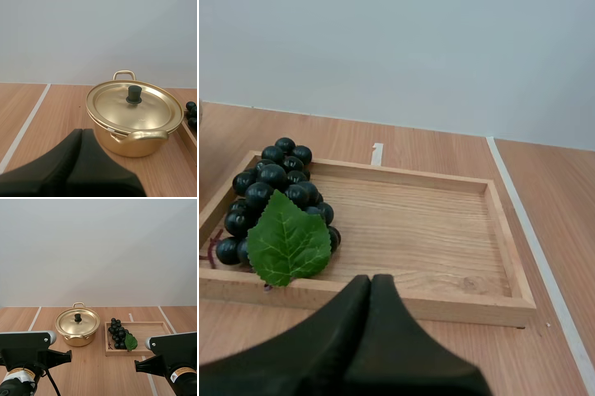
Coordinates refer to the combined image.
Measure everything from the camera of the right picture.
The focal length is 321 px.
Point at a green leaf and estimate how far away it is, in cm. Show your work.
Position in the image: (289, 240)
Endpoints: (256, 225), (323, 269)
Size in pixels = √((323 − 256)² + (269 − 225)²) = 80 px
True size ≈ 5.4 cm
Distance = focal length × true size / size in pixels = 321 × 5.4 / 80 = 21.7 cm
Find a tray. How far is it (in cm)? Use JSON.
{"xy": [417, 227], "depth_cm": 29.7}
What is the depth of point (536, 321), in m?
0.246
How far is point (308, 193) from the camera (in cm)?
24.4
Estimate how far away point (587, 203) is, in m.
0.383
